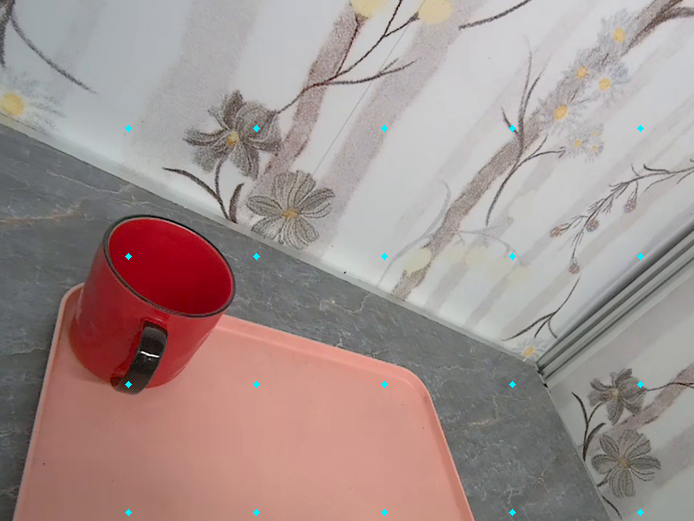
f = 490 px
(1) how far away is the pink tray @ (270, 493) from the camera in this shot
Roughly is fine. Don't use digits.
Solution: Fourteen inches.
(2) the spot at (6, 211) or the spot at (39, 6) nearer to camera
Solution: The spot at (6, 211).
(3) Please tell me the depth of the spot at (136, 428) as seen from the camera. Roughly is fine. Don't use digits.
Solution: Thirteen inches.
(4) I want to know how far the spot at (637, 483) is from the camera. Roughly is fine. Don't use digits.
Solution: Twenty-eight inches.
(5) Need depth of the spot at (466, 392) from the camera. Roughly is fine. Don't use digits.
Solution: Twenty-five inches.
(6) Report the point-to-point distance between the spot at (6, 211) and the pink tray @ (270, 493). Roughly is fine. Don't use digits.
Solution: Eleven inches.
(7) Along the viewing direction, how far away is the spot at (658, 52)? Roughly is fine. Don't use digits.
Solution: Twenty-three inches.
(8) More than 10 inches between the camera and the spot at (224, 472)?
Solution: Yes.
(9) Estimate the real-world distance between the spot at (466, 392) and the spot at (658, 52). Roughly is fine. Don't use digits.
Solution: Nineteen inches.
